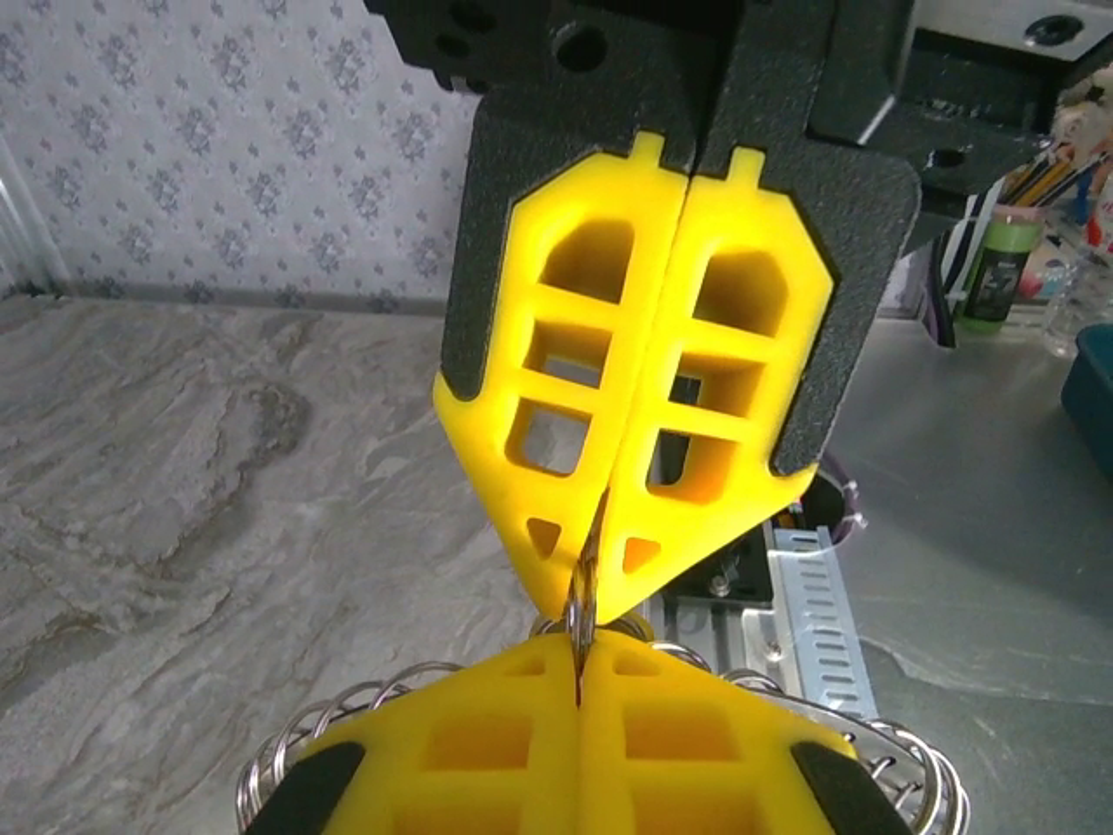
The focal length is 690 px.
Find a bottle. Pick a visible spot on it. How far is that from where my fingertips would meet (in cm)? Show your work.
Where the fingertips would meet: pixel (574, 675), depth ≈ 9.3 cm
Bottle: pixel (1014, 230), depth ≈ 65.0 cm
Forward = object depth - fingertip depth = 65.0 - 9.3 = 55.7 cm
Right of the fingertips ≈ 43.2 cm
Down from the fingertips ≈ -21.6 cm
Total distance = sqrt(forward^2 + right^2 + down^2) = sqrt(55.7^2 + 43.2^2 + (-21.6)^2) = 73.7 cm
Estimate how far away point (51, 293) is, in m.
0.828
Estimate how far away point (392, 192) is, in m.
0.725
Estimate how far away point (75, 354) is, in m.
0.661
